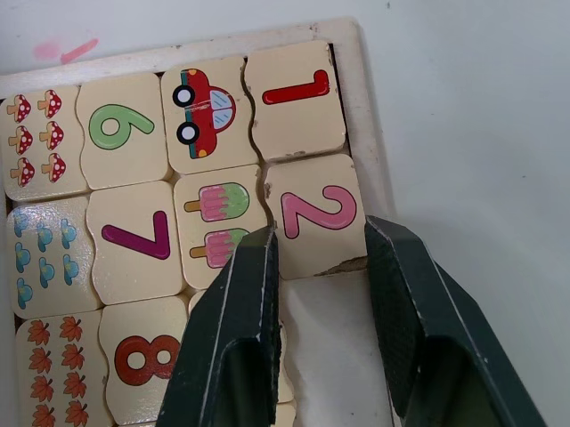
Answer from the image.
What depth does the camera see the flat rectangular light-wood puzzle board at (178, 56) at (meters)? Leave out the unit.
0.121
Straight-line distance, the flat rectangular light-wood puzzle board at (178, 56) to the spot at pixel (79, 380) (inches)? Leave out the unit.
4.4
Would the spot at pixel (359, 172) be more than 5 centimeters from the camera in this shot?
Yes.
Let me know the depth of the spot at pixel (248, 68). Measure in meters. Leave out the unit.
0.115
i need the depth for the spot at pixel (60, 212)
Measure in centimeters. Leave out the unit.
11.4
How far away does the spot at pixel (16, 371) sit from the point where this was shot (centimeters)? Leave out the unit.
11.5
